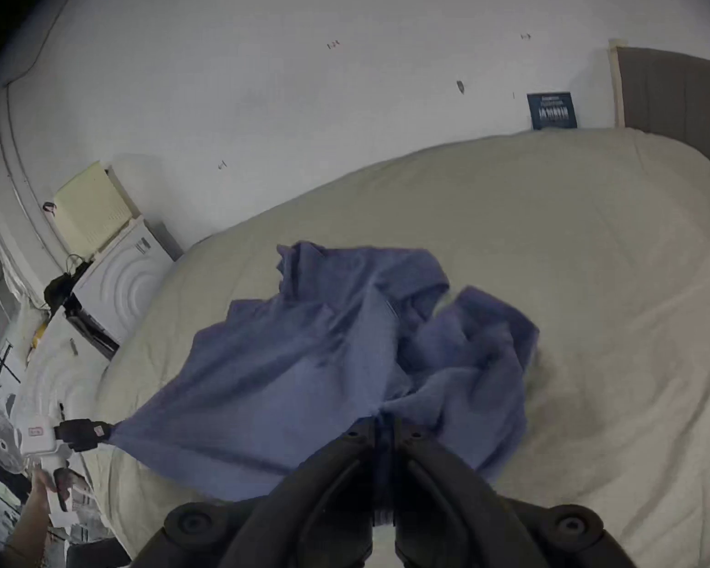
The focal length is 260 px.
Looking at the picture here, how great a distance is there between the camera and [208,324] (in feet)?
1.517

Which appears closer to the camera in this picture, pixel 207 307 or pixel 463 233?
pixel 463 233

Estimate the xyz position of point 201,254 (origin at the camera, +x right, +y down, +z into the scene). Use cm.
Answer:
(-65.2, -13.6, 99.1)

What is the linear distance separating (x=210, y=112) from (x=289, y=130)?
0.378 meters

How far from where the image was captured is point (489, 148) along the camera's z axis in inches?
22.93

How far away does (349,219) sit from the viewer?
532mm

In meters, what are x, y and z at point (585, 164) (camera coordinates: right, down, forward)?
(0.447, -0.257, 0.346)

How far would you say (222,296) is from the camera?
52.9 cm

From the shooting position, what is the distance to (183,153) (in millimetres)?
959

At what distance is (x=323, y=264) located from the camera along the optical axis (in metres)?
0.345

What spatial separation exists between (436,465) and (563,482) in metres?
0.136

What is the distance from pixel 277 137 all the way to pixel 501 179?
819 millimetres

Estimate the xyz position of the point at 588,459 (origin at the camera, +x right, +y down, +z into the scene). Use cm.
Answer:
(15.4, 11.6, 9.6)

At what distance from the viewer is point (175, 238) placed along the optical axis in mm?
1319

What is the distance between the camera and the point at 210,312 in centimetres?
49.7

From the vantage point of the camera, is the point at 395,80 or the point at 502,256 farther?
the point at 395,80

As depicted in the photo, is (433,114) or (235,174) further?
(235,174)

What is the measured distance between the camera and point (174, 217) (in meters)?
1.216

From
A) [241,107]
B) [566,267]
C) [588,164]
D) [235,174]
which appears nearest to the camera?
[566,267]

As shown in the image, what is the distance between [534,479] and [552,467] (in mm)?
15

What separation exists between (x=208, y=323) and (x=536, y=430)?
53.3cm

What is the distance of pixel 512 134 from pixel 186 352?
1.056m

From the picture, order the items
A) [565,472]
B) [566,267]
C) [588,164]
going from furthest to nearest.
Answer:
[588,164]
[566,267]
[565,472]
